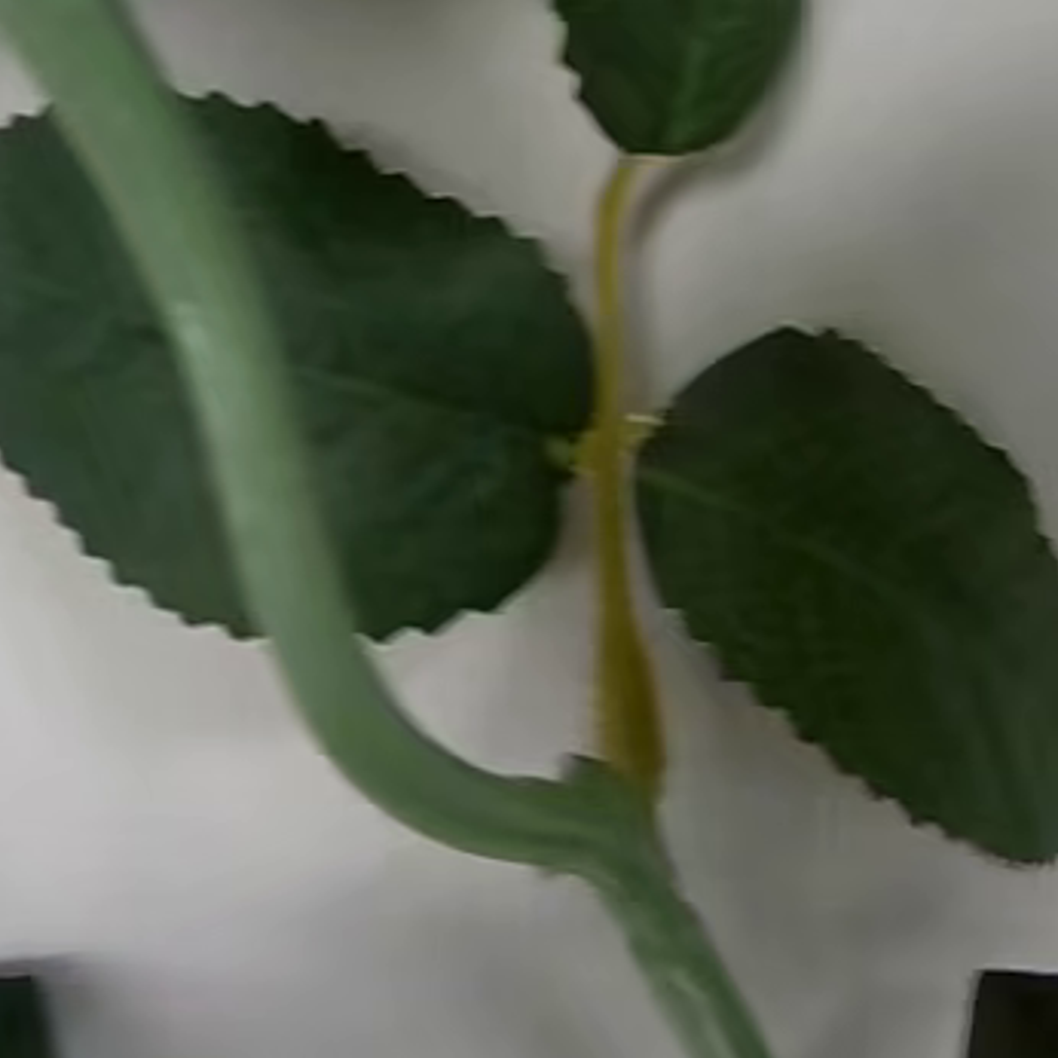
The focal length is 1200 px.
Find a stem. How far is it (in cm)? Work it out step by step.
Position in the image: (628, 729)
Edge pixels: (607, 182), (632, 778)
Size in the image = sqrt((632 - 607)**2 + (778 - 182)**2) = 597 px
Real size ~ 4.8 cm
Distance = focal length * real size / size in the image = 1200 * 4.8 / 597 = 9.6 cm
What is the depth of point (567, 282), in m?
0.09
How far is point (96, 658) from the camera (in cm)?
9.5
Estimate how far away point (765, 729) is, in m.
0.10
